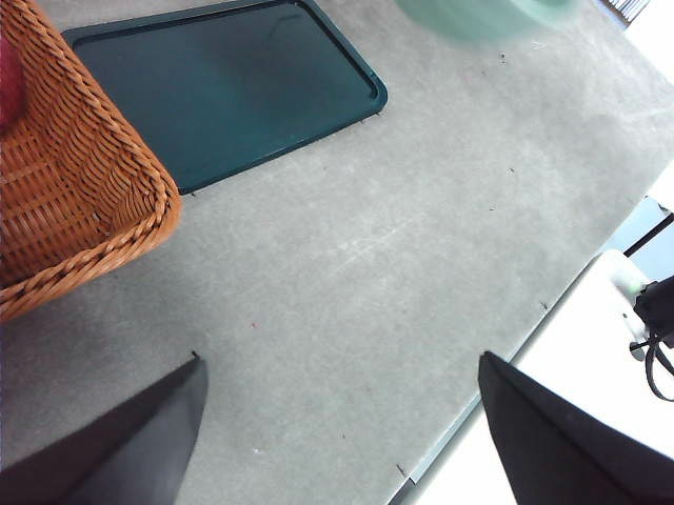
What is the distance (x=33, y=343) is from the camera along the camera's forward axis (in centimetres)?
27.5

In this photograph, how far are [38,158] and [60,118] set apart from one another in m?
0.033

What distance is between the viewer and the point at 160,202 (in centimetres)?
27.7

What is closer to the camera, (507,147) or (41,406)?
(41,406)

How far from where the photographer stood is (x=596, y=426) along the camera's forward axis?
84mm

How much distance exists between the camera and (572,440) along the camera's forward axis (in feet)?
0.263

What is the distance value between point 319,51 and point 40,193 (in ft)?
0.976

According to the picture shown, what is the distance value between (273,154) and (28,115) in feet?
0.562

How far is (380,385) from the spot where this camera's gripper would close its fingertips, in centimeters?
23.8

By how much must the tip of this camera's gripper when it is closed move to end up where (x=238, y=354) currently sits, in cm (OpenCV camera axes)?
(-7.2, 3.8, 19.6)

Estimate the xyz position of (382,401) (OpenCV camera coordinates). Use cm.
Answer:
(2.7, 10.7, 34.5)

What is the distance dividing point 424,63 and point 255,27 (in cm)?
20.1

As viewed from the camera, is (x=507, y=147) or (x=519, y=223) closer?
(x=519, y=223)

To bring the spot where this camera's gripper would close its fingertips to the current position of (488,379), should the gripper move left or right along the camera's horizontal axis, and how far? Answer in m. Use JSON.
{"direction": "right", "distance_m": 0.033}

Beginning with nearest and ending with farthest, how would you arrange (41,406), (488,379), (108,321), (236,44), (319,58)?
(488,379)
(41,406)
(108,321)
(236,44)
(319,58)

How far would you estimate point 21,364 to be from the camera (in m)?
0.269

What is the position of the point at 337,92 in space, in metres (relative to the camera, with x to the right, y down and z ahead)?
(-0.007, -0.158, 0.468)

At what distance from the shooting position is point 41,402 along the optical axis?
26.4cm

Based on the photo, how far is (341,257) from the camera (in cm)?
38.7

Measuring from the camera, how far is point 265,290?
0.348 metres

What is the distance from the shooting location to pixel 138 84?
0.379m

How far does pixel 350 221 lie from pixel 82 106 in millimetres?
210

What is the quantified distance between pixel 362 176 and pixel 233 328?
0.621 ft

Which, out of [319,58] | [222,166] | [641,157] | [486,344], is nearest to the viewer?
[222,166]

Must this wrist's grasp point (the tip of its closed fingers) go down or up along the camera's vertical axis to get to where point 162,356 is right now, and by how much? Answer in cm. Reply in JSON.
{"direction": "down", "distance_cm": 3.5}

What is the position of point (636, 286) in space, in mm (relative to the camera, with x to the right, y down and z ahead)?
(318, 37, 524)

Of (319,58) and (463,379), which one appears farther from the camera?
(319,58)
